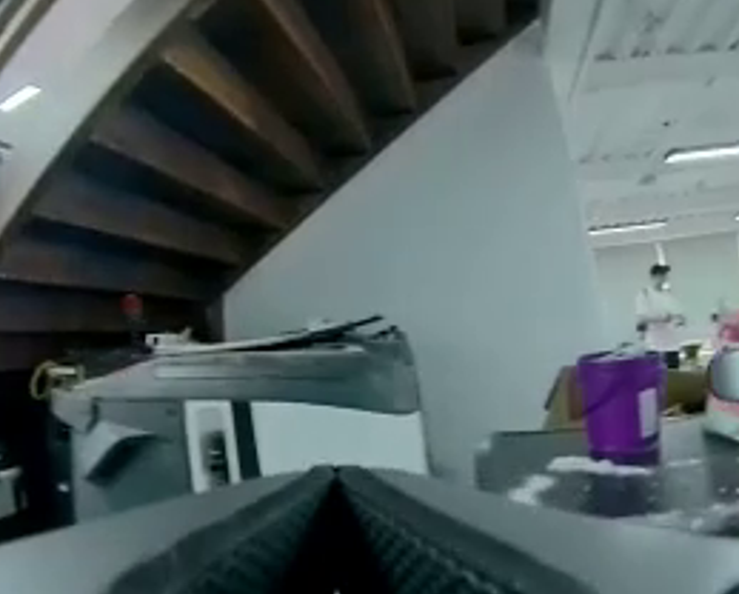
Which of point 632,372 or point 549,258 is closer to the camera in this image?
point 632,372

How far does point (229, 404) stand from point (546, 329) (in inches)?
58.71

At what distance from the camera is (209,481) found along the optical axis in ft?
2.050

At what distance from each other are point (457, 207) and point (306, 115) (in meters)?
0.761

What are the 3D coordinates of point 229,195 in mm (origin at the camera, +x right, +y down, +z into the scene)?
(-512, -370, 1492)

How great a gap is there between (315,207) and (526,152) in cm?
98.8

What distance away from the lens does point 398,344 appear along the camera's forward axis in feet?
2.852

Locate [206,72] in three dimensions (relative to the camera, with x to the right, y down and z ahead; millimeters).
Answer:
(-427, -595, 998)

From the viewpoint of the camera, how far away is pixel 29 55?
93.7 centimetres

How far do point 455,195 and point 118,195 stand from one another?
1.346 meters

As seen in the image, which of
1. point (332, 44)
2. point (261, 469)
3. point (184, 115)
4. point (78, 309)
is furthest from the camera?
point (78, 309)

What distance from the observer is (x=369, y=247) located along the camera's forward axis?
6.285 ft

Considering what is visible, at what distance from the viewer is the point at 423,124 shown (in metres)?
1.863

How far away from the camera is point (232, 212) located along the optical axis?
1644 mm

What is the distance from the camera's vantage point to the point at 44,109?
2.817 ft

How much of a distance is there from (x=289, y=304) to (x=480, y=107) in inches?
49.98

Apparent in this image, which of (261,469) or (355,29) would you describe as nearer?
(261,469)

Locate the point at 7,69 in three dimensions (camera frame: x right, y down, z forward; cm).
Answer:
(-110.8, -68.6, 94.4)

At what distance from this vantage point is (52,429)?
4.370 ft

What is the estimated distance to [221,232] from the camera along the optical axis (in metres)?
1.805

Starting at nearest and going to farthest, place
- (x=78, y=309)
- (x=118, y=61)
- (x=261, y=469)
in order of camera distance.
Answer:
(x=261, y=469), (x=118, y=61), (x=78, y=309)

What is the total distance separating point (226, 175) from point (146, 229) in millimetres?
350
